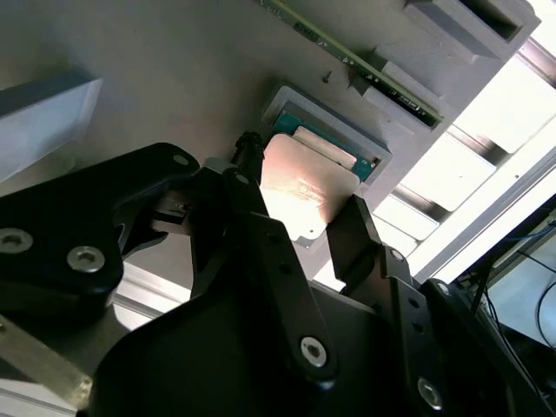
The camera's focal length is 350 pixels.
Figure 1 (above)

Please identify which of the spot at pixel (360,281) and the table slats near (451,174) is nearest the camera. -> the spot at pixel (360,281)
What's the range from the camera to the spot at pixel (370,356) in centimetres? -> 7.6 cm
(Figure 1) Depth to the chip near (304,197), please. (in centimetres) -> 15.4 cm
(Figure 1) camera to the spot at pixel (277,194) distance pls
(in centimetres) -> 15.2 cm
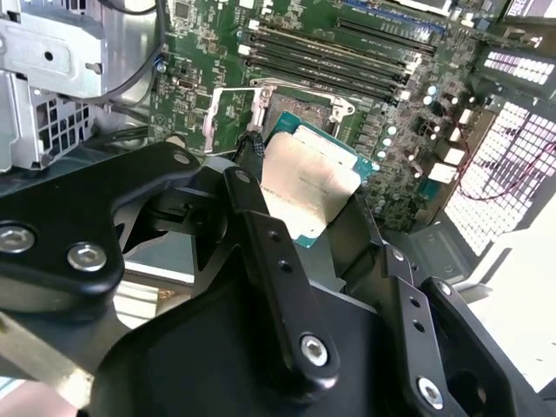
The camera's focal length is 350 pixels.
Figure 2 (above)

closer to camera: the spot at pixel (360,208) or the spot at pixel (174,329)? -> the spot at pixel (174,329)
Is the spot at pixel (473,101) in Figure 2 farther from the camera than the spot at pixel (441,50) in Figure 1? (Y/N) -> Y
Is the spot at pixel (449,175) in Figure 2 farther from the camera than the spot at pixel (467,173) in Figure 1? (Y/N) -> Y
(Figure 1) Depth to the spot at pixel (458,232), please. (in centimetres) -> 19.2 cm
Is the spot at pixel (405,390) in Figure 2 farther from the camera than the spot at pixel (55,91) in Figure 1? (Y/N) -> N
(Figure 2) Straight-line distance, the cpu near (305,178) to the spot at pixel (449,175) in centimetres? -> 24.0 cm
